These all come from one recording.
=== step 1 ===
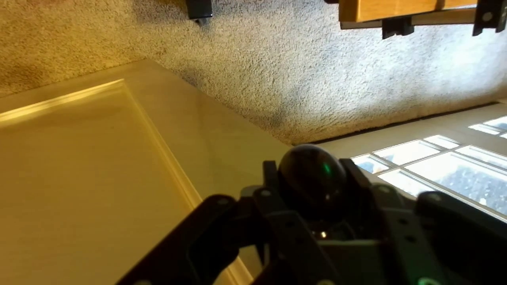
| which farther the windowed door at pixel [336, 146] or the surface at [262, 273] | The windowed door at pixel [336, 146]. |
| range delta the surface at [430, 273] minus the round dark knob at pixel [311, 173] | -7 cm. |
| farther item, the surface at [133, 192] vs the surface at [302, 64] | The surface at [302, 64]. |
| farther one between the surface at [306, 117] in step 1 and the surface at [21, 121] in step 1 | The surface at [306, 117] in step 1. |
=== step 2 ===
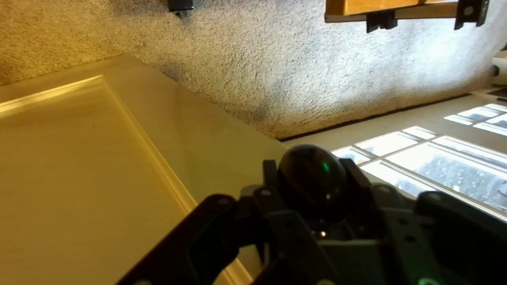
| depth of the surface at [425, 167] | 114 cm. |
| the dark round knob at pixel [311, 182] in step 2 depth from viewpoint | 14 cm. |
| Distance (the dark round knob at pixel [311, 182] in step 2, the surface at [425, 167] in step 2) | 119 cm. |
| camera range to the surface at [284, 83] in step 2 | 127 cm. |
